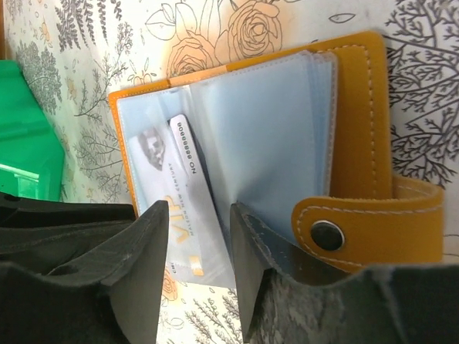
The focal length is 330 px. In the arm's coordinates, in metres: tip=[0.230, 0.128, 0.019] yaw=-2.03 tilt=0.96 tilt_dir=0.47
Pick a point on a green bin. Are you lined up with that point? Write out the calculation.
Green bin: at (2, 132)
Spot straight below the gripper: (211, 203)
Gap right in the picture ≈ -0.233 m
Gap up in the picture ≈ -0.003 m
Picture right, in the arm's axes = (cos(yaw), sin(yaw)) = (cos(-2.03), sin(-2.03)) = (-0.443, -0.896)
Picture up, in the arm's axes = (-sin(yaw), cos(yaw)) = (0.896, -0.443)
Move = gap right * picture right + gap up * picture up = -0.233 * (-0.443, -0.896) + (-0.003) * (0.896, -0.443) = (0.101, 0.210) m
Goal = tip + move = (0.230, 0.128) + (0.101, 0.210) = (0.331, 0.338) m
Distance to move = sqrt(0.101^2 + 0.210^2) = 0.233 m
Lined up (within 0.02 m)? 0.233 >= 0.02, so no
